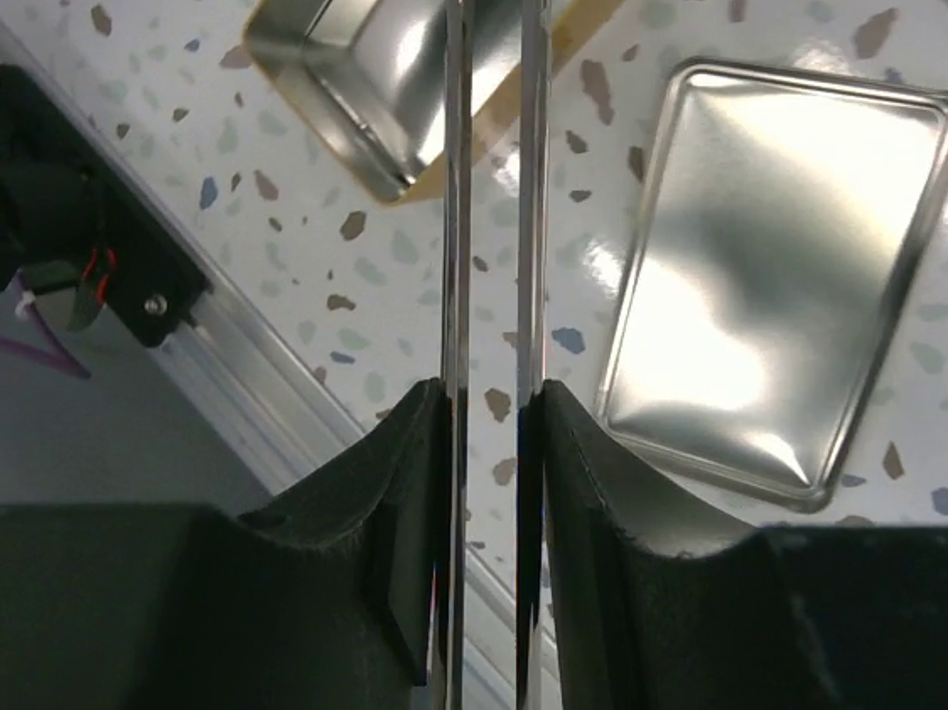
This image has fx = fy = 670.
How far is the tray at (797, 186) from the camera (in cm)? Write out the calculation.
Physical size ≈ 19.4 cm
Edges: (717, 481), (824, 75)
Apparent size = sqrt((824 - 717)^2 + (481 - 75)^2) = 420 px
Depth = focal length * physical size / apparent size = 670 * 19.4 / 420 = 30.9 cm
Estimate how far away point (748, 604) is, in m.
0.035
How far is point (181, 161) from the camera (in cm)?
40.3
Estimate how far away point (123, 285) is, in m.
0.427
